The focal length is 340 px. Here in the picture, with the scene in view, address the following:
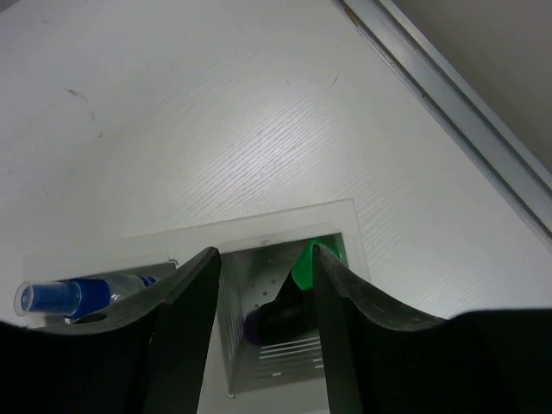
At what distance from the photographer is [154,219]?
0.312 m

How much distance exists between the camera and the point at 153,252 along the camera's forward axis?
0.596 feet

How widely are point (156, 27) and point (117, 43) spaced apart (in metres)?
0.042

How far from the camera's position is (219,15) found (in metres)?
0.337

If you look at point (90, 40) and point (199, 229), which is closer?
point (199, 229)

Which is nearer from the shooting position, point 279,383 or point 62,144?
point 279,383

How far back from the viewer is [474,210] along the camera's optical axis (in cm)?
31.1

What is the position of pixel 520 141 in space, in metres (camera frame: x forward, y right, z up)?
(0.330, 0.238, 0.066)

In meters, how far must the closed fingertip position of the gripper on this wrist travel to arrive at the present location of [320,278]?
0.035

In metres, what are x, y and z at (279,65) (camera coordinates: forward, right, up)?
(0.329, 0.002, 0.139)

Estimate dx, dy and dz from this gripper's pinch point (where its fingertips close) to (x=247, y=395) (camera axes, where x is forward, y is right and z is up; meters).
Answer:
(0.022, -0.010, -0.075)

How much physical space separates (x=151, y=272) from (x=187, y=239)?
0.120 feet

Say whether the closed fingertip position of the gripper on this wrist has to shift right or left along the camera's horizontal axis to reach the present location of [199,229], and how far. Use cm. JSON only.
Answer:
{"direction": "left", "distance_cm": 3.7}

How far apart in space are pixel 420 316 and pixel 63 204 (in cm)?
33.6

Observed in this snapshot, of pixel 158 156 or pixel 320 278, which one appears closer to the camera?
pixel 320 278

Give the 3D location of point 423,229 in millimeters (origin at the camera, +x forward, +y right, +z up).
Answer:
(309, 133, -18)

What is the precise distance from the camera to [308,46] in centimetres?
33.2

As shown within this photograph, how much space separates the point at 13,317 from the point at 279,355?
0.840 feet

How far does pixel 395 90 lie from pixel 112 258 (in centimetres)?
28.4

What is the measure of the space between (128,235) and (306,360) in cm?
20.0

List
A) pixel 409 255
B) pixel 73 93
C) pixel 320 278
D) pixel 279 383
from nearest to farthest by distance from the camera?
pixel 320 278
pixel 279 383
pixel 409 255
pixel 73 93

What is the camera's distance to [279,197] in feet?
1.029

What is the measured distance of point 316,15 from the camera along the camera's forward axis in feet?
1.101

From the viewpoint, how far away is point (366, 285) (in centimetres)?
9.7

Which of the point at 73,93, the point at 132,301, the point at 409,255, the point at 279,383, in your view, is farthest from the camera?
the point at 73,93

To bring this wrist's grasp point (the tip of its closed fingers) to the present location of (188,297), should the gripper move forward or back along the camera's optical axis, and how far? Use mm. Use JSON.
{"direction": "back", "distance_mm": 52}

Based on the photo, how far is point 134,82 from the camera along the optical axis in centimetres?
32.9
